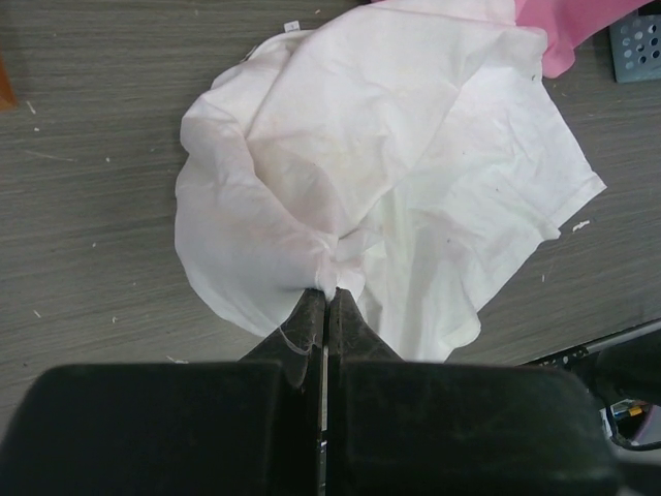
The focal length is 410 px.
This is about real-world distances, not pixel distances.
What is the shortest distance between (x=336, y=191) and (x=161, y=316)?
18.9 cm

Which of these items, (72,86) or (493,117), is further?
(493,117)

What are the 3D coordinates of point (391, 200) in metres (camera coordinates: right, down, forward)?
(0.065, -0.051, 0.427)

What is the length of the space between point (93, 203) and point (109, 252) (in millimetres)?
44

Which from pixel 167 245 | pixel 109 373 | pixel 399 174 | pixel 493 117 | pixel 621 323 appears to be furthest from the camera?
pixel 621 323

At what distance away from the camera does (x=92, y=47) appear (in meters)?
0.337

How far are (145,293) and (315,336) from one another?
0.982 ft

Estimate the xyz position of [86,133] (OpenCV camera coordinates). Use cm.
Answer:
(-20.4, -9.7, 33.5)

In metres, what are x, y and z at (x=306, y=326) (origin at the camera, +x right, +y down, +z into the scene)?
(-0.006, 0.020, 0.104)

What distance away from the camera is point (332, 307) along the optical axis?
0.397ft

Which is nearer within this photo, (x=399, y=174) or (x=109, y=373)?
(x=109, y=373)

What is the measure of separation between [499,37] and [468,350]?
334 millimetres

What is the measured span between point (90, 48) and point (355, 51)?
227 mm

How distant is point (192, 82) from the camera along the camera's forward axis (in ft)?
1.190

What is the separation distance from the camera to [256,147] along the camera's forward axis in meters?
0.329

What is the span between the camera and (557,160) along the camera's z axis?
1.646 ft

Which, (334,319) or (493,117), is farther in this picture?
(493,117)

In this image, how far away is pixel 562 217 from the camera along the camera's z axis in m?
0.504

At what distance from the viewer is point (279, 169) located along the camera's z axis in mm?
328

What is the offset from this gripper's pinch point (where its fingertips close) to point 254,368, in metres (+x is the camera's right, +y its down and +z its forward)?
(-0.005, -0.006, -0.112)

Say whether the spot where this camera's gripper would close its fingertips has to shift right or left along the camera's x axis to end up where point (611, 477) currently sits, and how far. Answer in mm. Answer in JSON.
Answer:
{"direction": "right", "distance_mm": 23}

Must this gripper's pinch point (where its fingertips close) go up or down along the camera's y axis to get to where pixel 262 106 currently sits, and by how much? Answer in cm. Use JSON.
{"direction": "up", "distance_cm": 13.4}

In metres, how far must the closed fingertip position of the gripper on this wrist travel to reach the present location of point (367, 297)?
0.258

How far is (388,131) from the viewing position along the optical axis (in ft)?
1.264

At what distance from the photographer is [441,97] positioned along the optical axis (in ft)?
1.333

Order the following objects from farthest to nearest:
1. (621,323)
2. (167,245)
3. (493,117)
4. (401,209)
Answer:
(621,323), (493,117), (401,209), (167,245)

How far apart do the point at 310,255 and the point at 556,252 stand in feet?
1.519
